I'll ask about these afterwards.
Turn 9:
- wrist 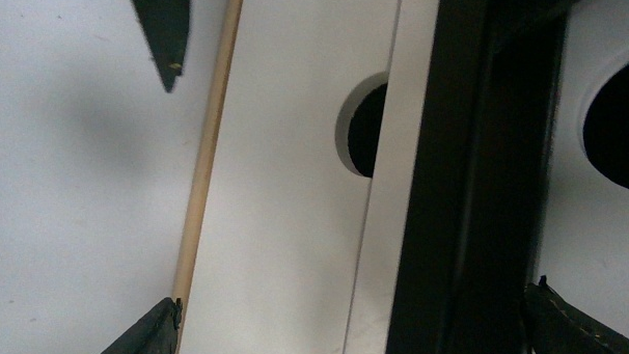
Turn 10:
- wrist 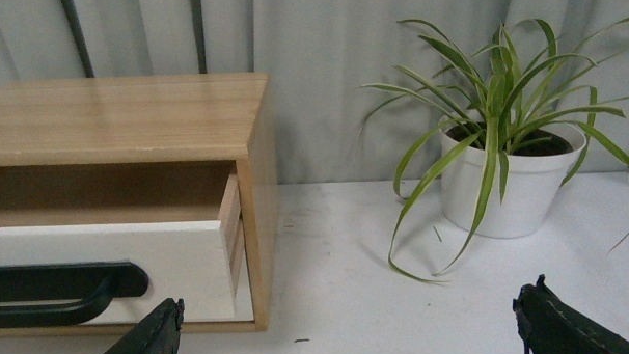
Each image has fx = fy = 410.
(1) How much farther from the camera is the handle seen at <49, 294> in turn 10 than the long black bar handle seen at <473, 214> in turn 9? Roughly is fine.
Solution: 7 in
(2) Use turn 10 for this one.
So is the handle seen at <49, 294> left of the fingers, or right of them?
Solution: left
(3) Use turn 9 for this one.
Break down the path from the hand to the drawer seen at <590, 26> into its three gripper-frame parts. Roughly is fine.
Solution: right 3 in, up 2 in, forward 2 in
